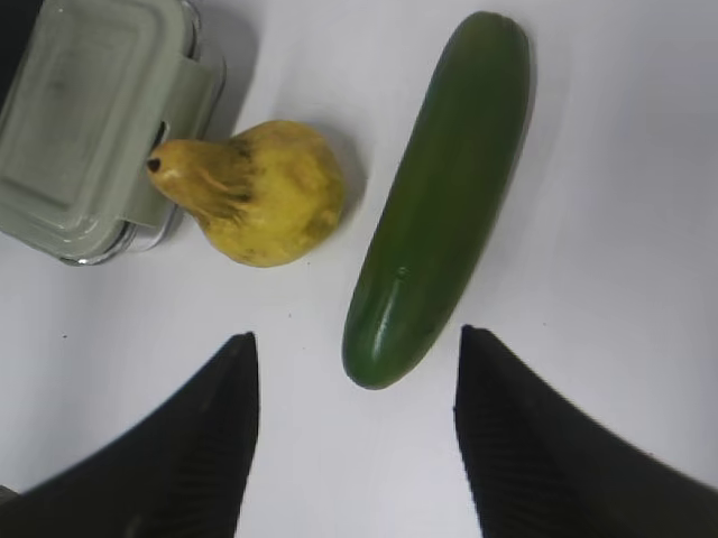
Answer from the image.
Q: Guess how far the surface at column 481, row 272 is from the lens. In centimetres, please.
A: 26.4 centimeters
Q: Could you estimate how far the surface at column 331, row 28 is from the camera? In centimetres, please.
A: 30.7 centimeters
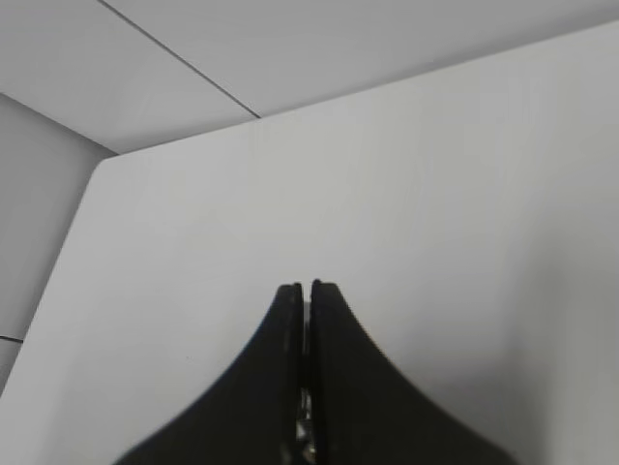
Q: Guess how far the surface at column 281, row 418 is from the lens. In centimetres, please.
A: 6.6 centimeters
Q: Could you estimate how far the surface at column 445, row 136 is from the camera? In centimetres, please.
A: 30.8 centimeters
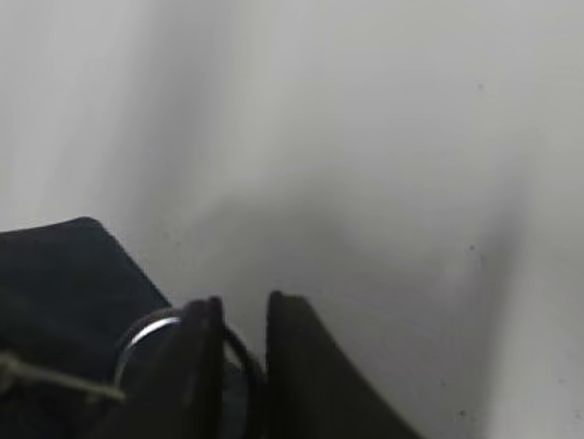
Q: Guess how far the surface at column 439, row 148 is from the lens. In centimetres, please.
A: 22.3 centimeters
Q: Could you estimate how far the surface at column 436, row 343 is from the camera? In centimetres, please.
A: 21.0 centimeters
